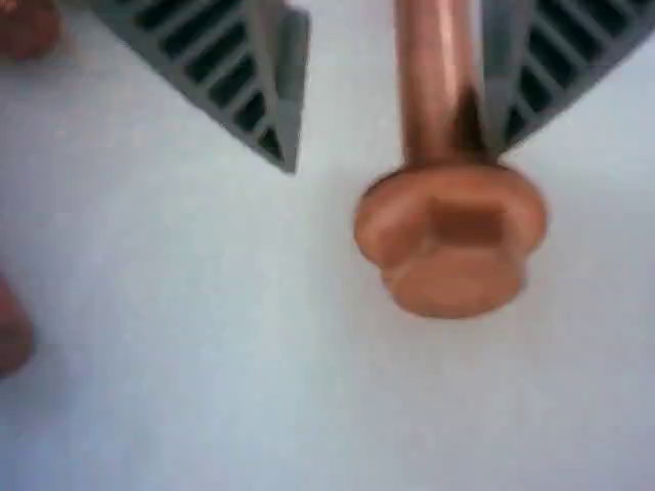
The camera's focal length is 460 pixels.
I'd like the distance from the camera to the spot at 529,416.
169 millimeters.
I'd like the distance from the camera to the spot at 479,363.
155 millimeters.
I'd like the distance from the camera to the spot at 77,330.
157 millimeters.
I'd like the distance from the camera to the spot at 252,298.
146 millimeters.
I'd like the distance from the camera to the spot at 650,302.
140 millimeters.
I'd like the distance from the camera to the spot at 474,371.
157 millimeters.
